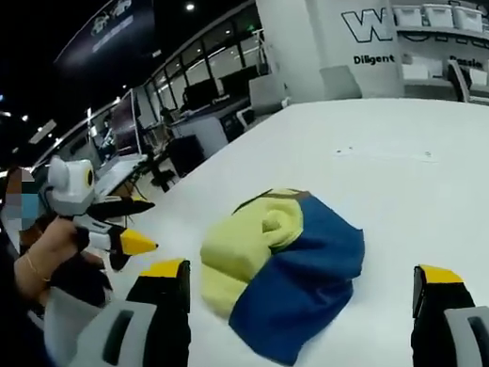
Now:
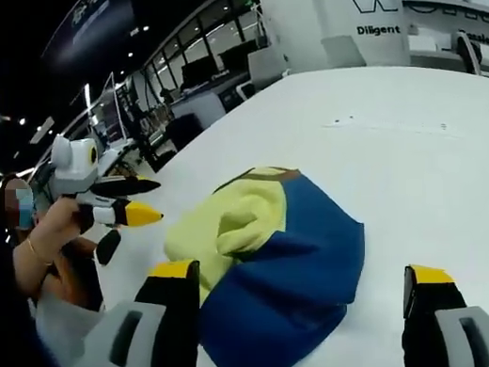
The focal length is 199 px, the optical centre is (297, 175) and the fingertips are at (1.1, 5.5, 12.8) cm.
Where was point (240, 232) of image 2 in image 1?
[276, 232]
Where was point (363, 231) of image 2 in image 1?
[362, 235]
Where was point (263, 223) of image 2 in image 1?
[287, 229]
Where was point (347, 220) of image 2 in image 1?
[349, 228]
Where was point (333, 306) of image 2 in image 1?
[344, 283]
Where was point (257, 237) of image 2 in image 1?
[289, 236]
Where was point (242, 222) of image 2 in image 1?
[272, 227]
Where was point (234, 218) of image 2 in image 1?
[268, 224]
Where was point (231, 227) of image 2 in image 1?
[268, 229]
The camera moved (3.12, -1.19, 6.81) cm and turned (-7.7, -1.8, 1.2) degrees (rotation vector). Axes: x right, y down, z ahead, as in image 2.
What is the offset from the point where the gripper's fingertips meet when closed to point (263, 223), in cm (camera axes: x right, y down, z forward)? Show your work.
Match in image 1: (287, 229)
Lens distortion: small
With the camera's turn undone = (287, 229) rotated by (7.7, 1.8, -1.2) degrees = (294, 201)
Parallax in x = 294 - 263 = 31 px
Pixels from centre = 294 - 297 = -3 px
Depth = (focal length * move right - pixels from centre * move ahead) / parallax = (199 * 3.12 - (-3) * 6.81) / 31 = (620.88 - (-20.43)) / 31 = 641.31 / 31 = 20.7 cm
Right of the camera ≈ -3.6 cm
Down from the camera ≈ 5.2 cm
From the fingertips = (right, down, depth) - fingertips = (-3.6, 5.2, 20.7) - (1.1, 5.5, 12.8) = (-4.7, -0.3, 7.9) cm
Is that point where the fingertips would close? no
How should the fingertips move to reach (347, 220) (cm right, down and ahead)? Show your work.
Match in image 1: (349, 228)
Lens distortion: too large to triangulate
Depth by eye ≈ 20.6 cm
Right of the camera ≈ 5.4 cm
Down from the camera ≈ 4.9 cm
From the fingertips = (right, down, depth) - fingertips = (5.4, 4.9, 20.6) - (1.1, 5.5, 12.8) = (4.3, -0.6, 7.8) cm
Is that point where the fingertips would close? no
